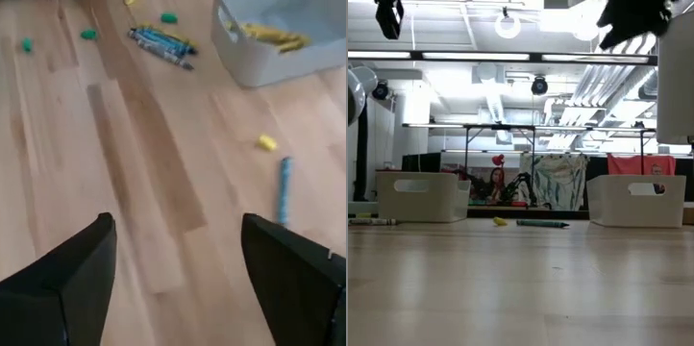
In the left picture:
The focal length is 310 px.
The blue crayon at (283,187) is located 28cm from the end effector's fingertips.
